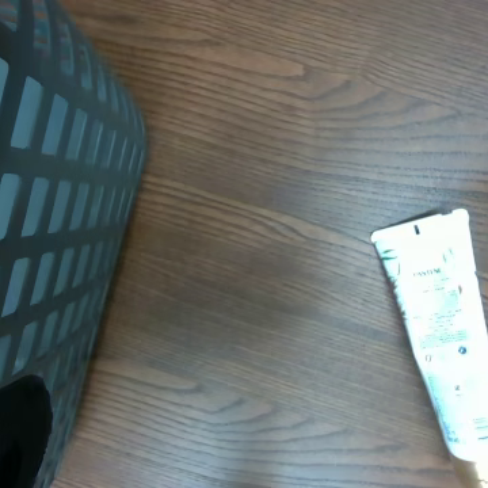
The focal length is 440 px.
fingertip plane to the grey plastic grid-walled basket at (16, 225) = 3.6 inches
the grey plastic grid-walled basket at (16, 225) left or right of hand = Left
